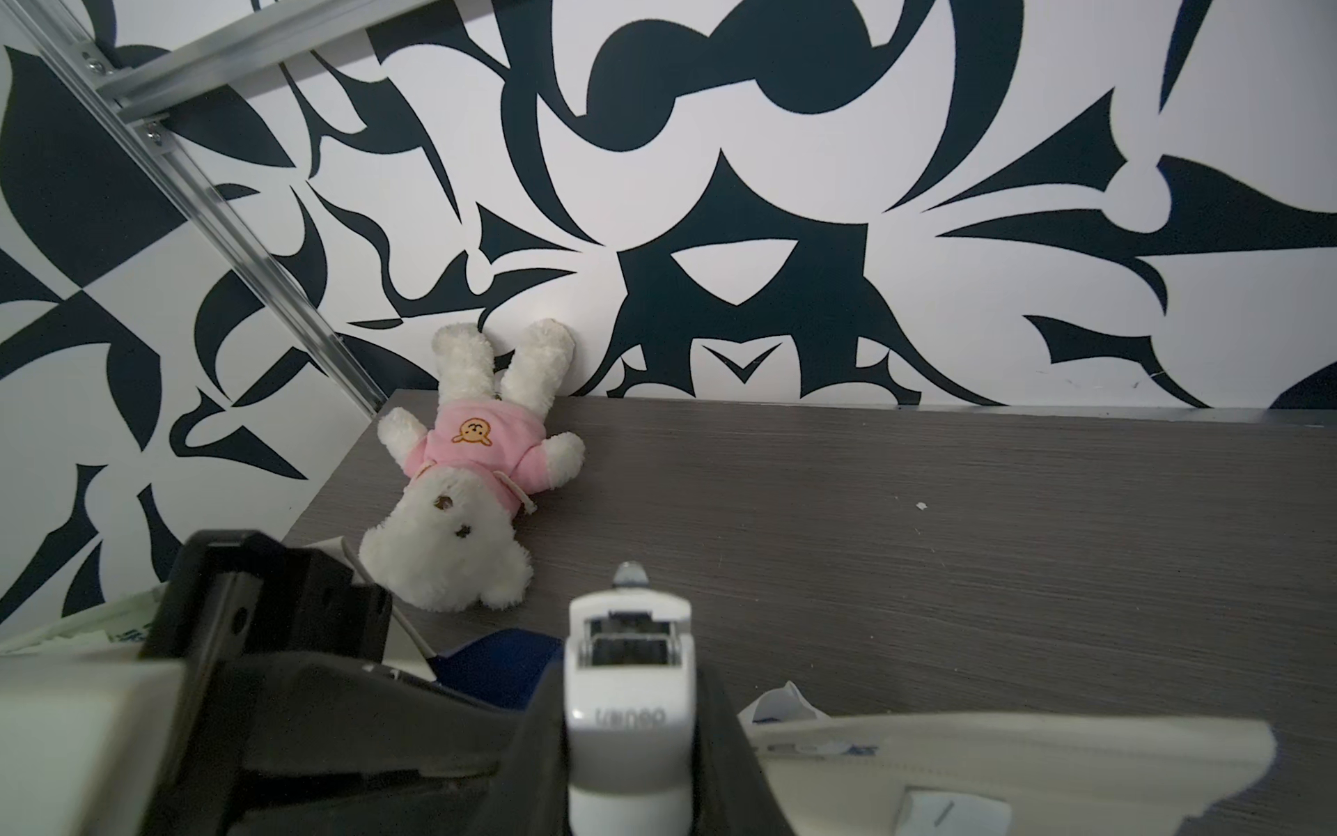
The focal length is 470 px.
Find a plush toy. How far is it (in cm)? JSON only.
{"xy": [443, 552], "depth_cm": 40.3}
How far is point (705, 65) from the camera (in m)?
0.34
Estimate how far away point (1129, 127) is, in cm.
30.2
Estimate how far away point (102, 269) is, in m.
0.48
